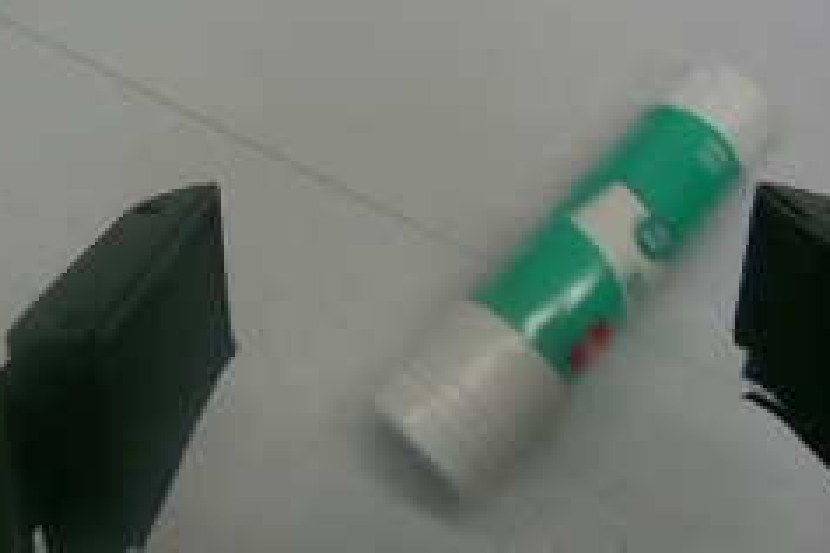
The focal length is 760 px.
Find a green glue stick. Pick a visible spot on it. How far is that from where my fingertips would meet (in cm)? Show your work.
Where the fingertips would meet: at (475, 232), depth ≈ 11.2 cm
Green glue stick: at (471, 397), depth ≈ 12.9 cm
Forward = object depth - fingertip depth = 12.9 - 11.2 = 1.7 cm
Right of the fingertips ≈ 0.1 cm
Down from the fingertips ≈ 2.9 cm
Distance = √(forward² + right² + down²) = √(1.7² + 0.1² + 2.9²) = 3.4 cm
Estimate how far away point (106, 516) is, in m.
0.068
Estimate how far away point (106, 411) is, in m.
0.066
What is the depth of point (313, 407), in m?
0.151
